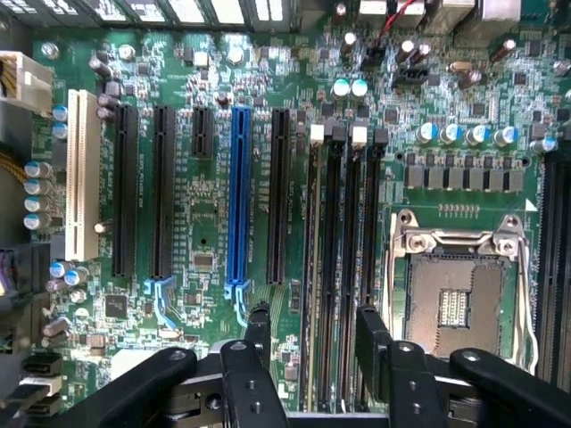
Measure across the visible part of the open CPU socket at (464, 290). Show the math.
True size ≈ 7.5 cm
Endpoints: (384, 286), (528, 294)
Apparent size = sqrt((528 - 384)^2 + (294 - 286)^2) = 144 px
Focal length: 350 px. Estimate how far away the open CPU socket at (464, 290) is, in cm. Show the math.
Depth = focal length * true size / apparent size = 350 * 7.5 / 144 = 18.2 cm
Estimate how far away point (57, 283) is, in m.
0.18
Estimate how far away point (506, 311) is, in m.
0.19
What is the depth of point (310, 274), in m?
0.19
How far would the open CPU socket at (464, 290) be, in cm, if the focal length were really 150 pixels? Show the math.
Depth = focal length * true size / apparent size = 150 * 7.5 / 144 = 7.8 cm
